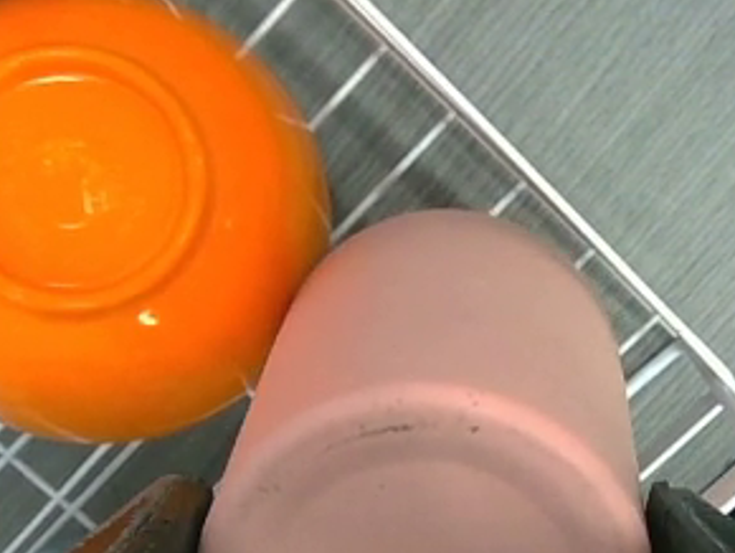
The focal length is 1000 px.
the spot at x=541, y=341-the spot at x=703, y=52 closer to camera = spot at x=541, y=341
nearest to cam (the spot at x=340, y=376|the spot at x=115, y=287) = spot at x=340, y=376
distance camera to the spot at x=36, y=216 (cm) = 21.5
the spot at x=713, y=343 z-depth (cm) = 31.9
